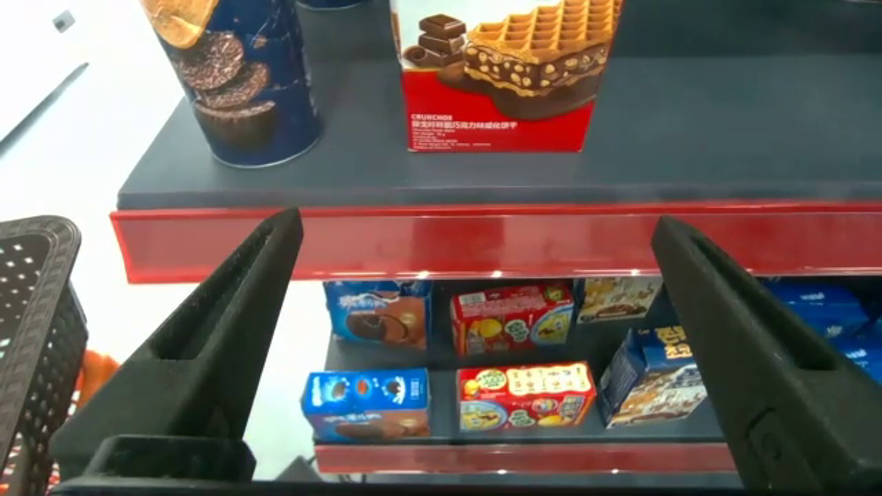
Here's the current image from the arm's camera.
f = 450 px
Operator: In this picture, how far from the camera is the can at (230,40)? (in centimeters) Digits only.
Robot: 20.3
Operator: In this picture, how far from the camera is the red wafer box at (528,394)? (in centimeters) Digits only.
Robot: 50.0
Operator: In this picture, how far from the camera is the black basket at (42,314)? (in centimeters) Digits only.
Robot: 26.4
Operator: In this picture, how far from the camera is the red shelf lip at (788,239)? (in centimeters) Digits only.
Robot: 23.6
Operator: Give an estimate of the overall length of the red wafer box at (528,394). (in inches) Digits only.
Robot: 6.0
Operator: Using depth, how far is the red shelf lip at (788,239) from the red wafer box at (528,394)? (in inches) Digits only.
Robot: 12.7
